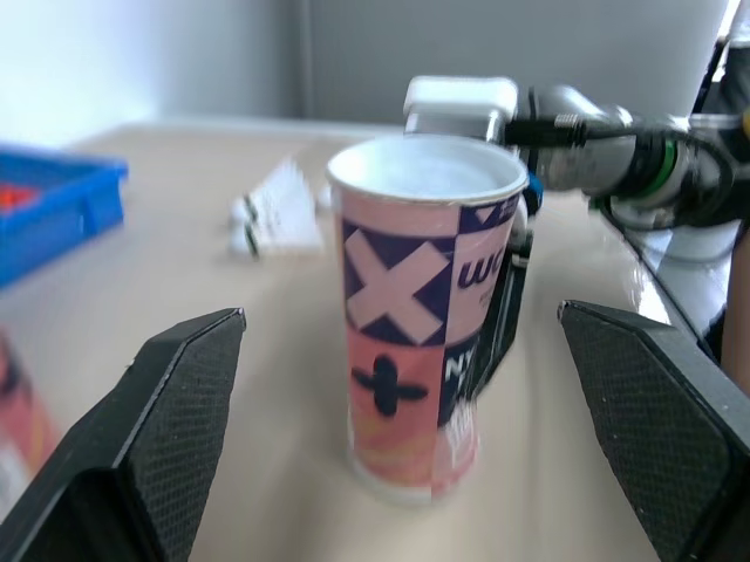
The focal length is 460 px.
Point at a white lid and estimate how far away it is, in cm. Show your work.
Location: (430, 169)
Endpoints: (328, 165), (526, 171)
Size in pixels = sqrt((526 - 328)^2 + (171 - 165)^2) = 198 px
Real size ≈ 6.7 cm
Depth = focal length * real size / size in pixels = 460 * 6.7 / 198 = 15.6 cm
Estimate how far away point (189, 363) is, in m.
0.074
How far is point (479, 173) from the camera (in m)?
0.157
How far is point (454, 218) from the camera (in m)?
0.141
